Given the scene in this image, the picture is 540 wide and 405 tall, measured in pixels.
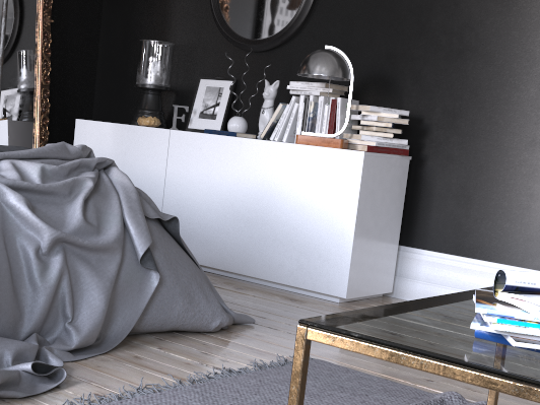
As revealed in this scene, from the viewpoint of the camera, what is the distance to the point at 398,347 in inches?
64.7

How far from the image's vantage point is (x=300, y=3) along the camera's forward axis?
20.0ft

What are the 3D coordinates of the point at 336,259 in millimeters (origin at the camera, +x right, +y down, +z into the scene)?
(379, 327, 5175)

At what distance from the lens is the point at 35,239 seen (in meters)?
3.40

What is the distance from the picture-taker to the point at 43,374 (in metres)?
2.97

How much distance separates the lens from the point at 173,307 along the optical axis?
3877mm

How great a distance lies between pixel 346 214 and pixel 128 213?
1688 millimetres

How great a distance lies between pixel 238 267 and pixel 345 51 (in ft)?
5.18

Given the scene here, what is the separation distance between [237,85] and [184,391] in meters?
3.66

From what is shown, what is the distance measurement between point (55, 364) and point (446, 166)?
307 centimetres

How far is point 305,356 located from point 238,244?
3.83m

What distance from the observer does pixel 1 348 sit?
9.99 ft

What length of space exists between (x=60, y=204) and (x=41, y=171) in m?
0.18

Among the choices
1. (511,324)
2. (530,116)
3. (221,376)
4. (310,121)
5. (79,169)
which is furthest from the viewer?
(310,121)

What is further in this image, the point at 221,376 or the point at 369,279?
the point at 369,279

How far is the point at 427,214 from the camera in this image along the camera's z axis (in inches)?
219

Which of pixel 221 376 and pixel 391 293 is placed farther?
pixel 391 293

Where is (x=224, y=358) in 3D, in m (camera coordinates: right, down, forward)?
(-0.18, 0.64, 3.64)

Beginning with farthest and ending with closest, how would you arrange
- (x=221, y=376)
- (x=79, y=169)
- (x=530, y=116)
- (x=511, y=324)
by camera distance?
(x=530, y=116), (x=79, y=169), (x=221, y=376), (x=511, y=324)

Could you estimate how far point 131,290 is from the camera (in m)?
3.72

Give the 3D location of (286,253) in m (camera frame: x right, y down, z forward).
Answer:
(0.10, 0.30, 5.38)

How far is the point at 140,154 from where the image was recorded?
6.08 m

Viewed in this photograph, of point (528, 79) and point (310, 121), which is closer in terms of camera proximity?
point (528, 79)
